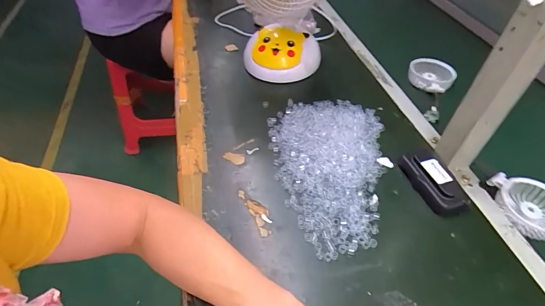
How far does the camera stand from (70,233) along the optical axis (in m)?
0.30

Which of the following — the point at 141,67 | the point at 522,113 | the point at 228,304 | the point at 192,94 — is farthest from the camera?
the point at 141,67

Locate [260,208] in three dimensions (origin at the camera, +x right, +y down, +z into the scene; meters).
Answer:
(-0.016, 0.075, 0.436)

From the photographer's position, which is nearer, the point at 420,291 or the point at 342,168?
the point at 420,291

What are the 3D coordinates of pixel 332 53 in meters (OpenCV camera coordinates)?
(0.142, -0.236, 0.763)

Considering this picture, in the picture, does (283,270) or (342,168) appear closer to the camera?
(283,270)

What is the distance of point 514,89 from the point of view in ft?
1.29

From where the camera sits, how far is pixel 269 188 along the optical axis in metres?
0.46

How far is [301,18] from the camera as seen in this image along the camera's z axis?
734mm

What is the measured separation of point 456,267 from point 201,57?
603 mm

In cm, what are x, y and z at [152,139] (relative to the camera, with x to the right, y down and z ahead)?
(-50.9, -5.8, 136.9)

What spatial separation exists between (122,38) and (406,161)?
99.1 centimetres

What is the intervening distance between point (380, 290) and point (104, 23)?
3.569 feet

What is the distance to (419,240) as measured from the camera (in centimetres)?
40.8

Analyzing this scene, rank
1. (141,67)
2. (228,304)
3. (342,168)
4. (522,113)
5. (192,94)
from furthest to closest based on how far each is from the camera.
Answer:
(141,67)
(522,113)
(192,94)
(342,168)
(228,304)

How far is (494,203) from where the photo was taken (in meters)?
0.46

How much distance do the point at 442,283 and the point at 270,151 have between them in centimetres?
28.6

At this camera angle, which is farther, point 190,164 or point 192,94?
point 192,94

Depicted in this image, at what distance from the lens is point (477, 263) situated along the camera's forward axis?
38.8cm

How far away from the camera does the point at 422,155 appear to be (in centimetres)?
47.1

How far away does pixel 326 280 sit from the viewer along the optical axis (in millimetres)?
374

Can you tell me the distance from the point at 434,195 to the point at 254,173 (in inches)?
9.95

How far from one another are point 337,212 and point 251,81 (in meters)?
0.34
